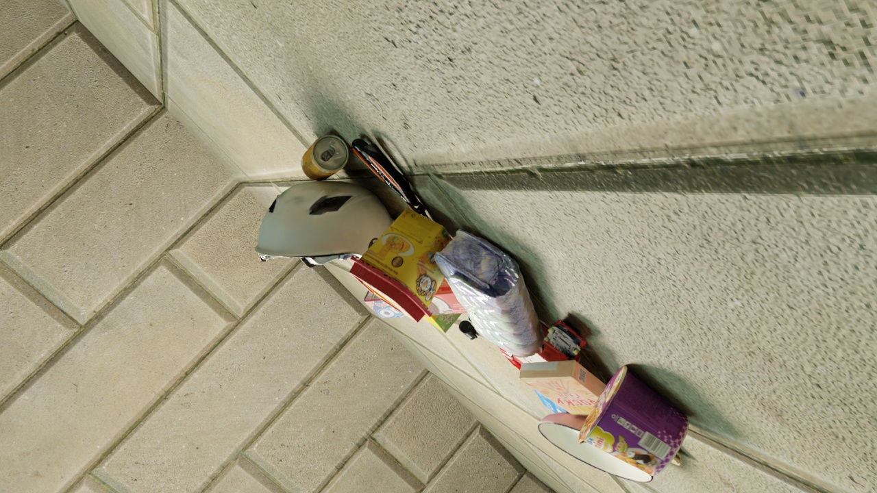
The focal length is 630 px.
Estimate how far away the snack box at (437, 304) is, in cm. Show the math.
Opposite edges: (378, 298), (454, 295)
Real span ≈ 12.7 cm
Span in pixels = sqrt((454 - 378)^2 + (298 - 295)^2) = 76 px
Depth = focal length * real span / span in pixels = 630 * 12.7 / 76 = 105.3 cm
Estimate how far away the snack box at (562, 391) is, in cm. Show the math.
Opposite edges: (522, 363), (589, 413)
Real span ≈ 11.8 cm
Span in pixels = sqrt((589 - 522)^2 + (413 - 363)^2) = 84 px
Depth = focal length * real span / span in pixels = 630 * 11.8 / 84 = 88.5 cm
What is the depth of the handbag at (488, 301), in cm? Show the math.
Opposite edges: (457, 231), (531, 355)
Real span ≈ 19.9 cm
Span in pixels = sqrt((531 - 457)^2 + (355 - 231)^2) = 144 px
Depth = focal length * real span / span in pixels = 630 * 19.9 / 144 = 87.1 cm
